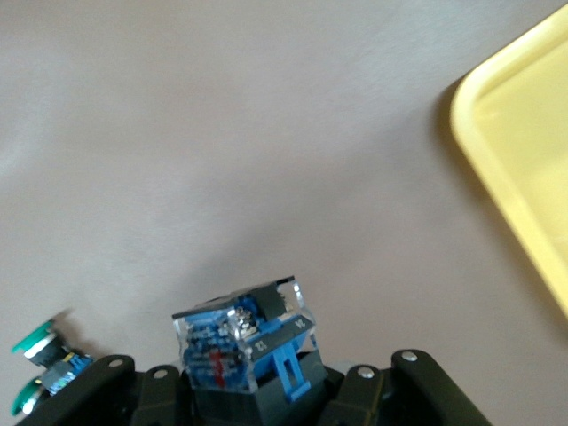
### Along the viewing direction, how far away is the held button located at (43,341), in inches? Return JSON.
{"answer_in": 12.9}

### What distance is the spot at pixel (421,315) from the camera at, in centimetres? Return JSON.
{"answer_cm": 30.5}

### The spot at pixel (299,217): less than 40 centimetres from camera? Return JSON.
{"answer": true}

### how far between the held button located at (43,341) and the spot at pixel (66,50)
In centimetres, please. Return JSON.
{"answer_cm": 26.8}

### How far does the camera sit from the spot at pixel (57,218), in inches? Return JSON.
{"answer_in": 12.7}

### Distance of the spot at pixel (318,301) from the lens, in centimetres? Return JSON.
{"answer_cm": 31.3}

